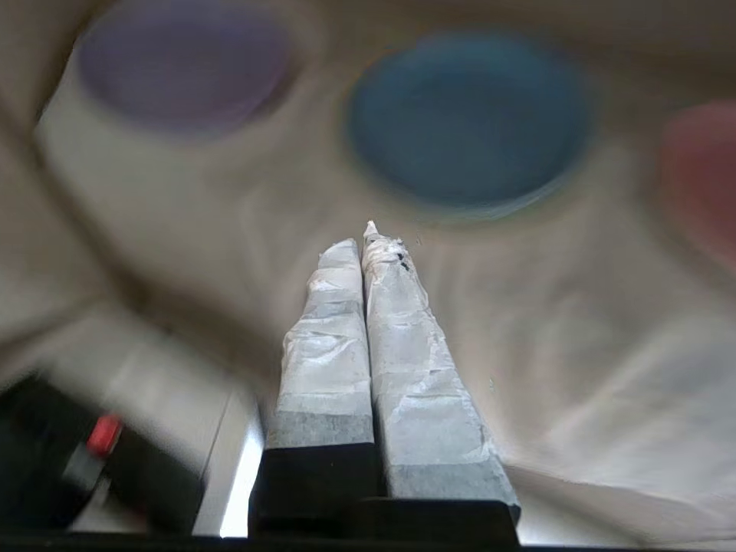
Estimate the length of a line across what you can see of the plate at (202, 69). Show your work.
Physical size ≈ 20.2 cm
Edge pixels: (77, 69), (294, 69)
Size in pixels = 294 − 77 = 217 px
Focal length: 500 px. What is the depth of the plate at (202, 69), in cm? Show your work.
Distance = focal length × physical size ÷ size in pixels = 500 × 20.2 ÷ 217 = 46.5 cm
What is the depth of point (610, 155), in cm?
36.0
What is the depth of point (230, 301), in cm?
49.9
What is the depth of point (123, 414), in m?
0.576
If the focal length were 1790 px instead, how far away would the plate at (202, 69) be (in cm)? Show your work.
Distance = focal length × physical size ÷ size in pixels = 1790 × 20.2 ÷ 217 = 166.6 cm
